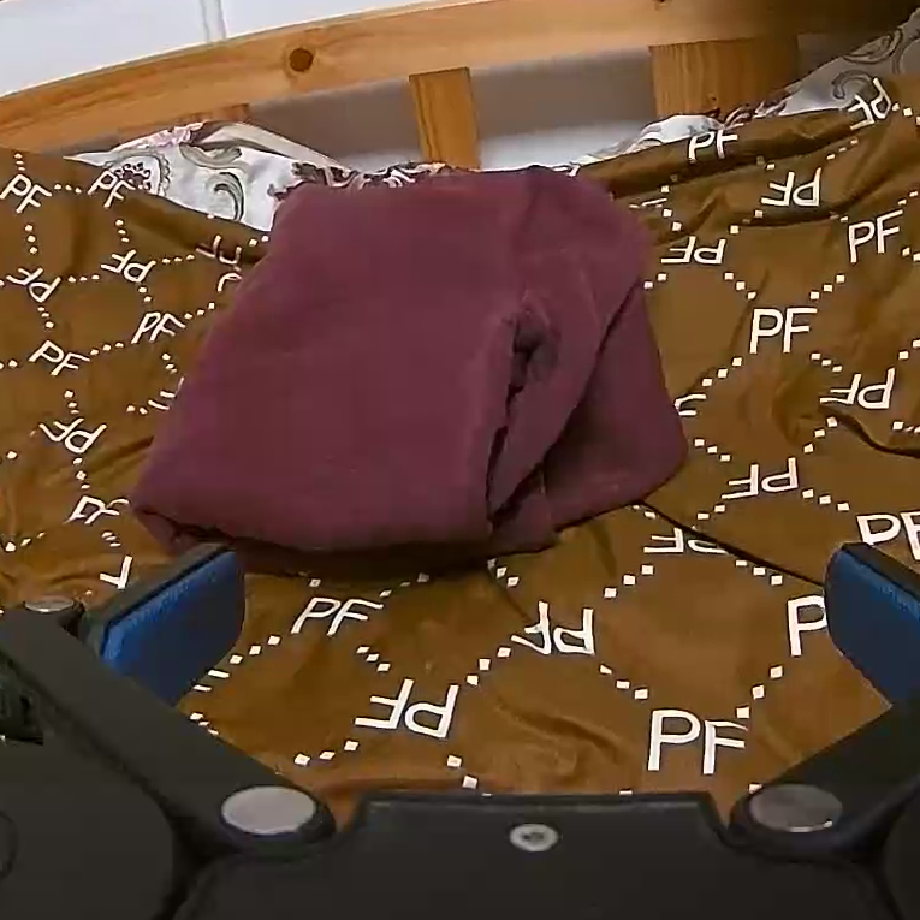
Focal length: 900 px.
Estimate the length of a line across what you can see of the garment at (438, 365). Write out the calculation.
Physical size ≈ 21.9 cm
Edges: (185, 376), (661, 356)
Size in the image = √((661 − 185)² + (376 − 356)²) = 476 px
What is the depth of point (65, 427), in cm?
46.4
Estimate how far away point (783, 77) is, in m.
0.679
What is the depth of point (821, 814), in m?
0.056
